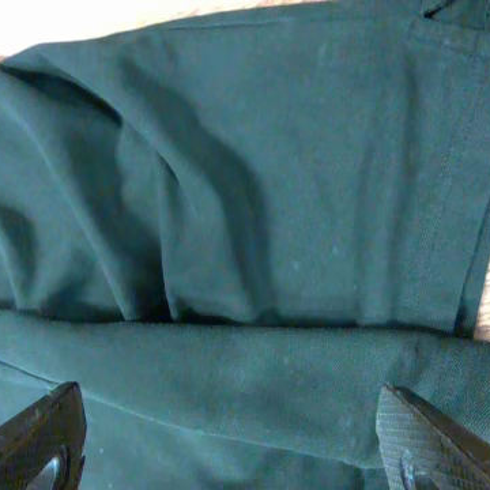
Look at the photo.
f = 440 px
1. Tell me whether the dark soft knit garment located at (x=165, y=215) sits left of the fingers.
Yes
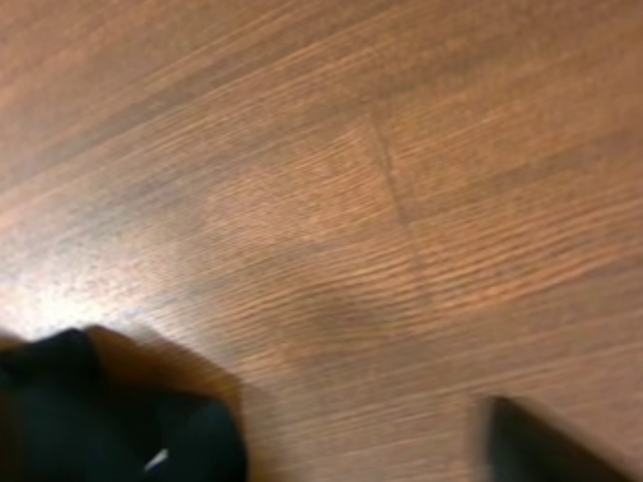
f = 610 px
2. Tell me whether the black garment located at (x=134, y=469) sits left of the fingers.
Yes
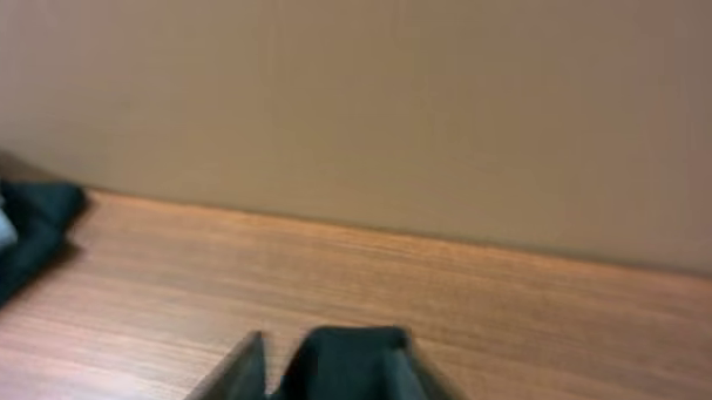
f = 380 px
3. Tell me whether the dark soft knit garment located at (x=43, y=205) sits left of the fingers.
Yes
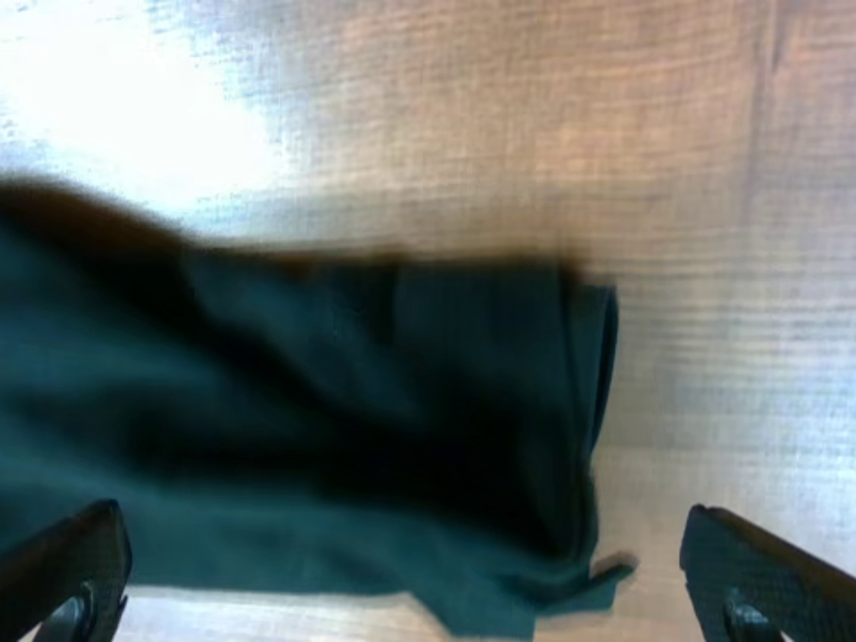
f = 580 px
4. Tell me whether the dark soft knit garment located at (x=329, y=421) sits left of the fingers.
Yes
